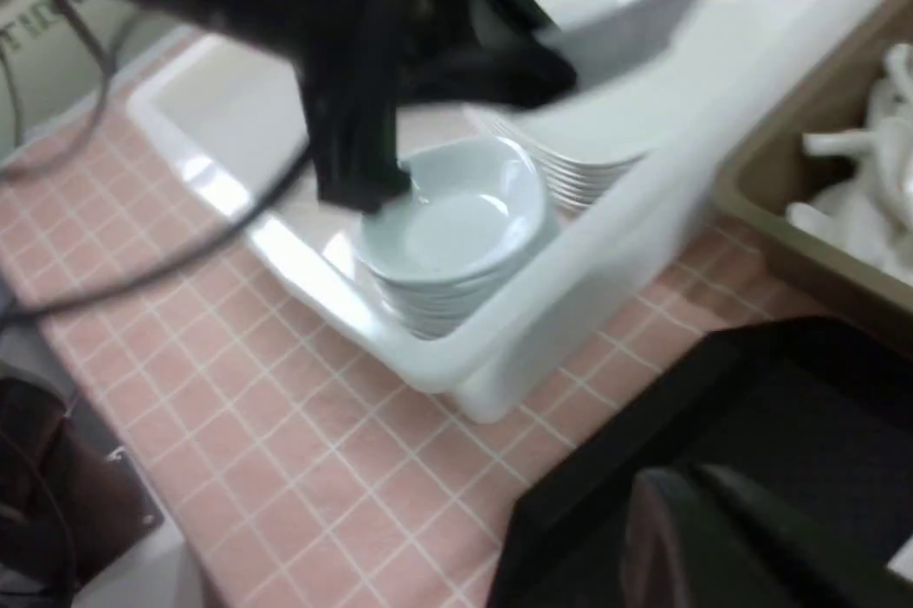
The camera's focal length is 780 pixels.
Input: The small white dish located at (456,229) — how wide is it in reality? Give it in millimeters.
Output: 122 mm
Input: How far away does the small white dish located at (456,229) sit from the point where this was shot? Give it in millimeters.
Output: 493 mm
